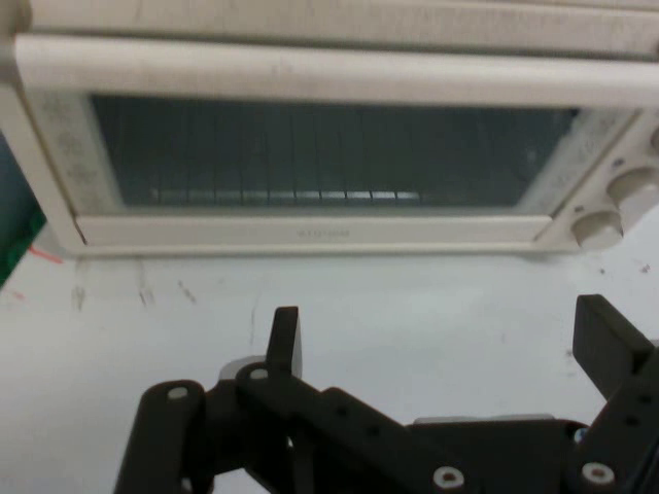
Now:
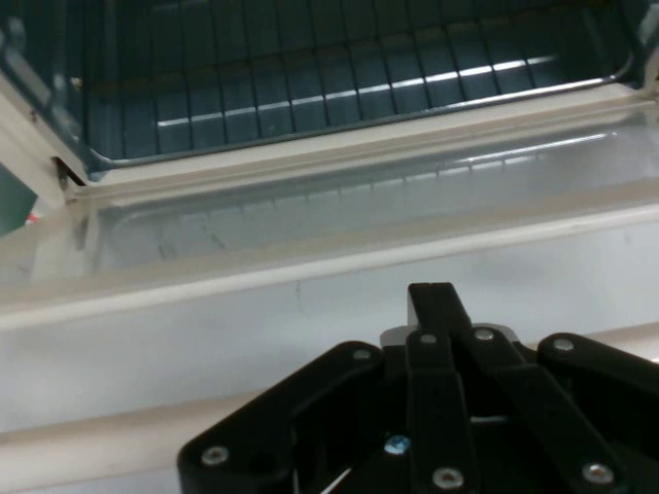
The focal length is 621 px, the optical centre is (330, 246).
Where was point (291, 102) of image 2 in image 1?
[269, 191]
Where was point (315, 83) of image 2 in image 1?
[288, 183]
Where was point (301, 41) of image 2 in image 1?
[281, 149]
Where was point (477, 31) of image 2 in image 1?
[414, 167]
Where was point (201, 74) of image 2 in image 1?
[199, 160]
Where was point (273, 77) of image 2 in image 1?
[256, 173]
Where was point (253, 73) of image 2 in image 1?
[241, 167]
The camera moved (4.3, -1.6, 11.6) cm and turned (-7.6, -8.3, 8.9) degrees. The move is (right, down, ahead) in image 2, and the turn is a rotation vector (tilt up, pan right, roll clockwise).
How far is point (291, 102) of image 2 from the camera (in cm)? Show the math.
In image 1: (269, 191)
Lens distortion: small
Corrected for the turn = (269, 191) rotated by (7.6, 8.3, -8.9) degrees = (344, 110)
Parallax in x = 344 - 291 = 53 px
Pixels from centre = 344 - 330 = 14 px
Depth = (focal length * move right - pixels from centre * move ahead) / parallax = (621 * 4.3 - 14 * 11.6) / 53 = (2670.3 - 162.4) / 53 = 2507.9 / 53 = 47.3 cm
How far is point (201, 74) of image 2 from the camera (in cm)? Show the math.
In image 1: (199, 160)
Lens distortion: small
Corrected for the turn = (199, 160) rotated by (7.6, 8.3, -8.9) degrees = (270, 92)
Parallax in x = 270 - 201 = 69 px
Pixels from centre = 270 - 330 = -60 px
Depth = (focal length * move right - pixels from centre * move ahead) / parallax = (621 * 4.3 - (-60) * 11.6) / 69 = (2670.3 - (-696)) / 69 = 3366.3 / 69 = 48.8 cm
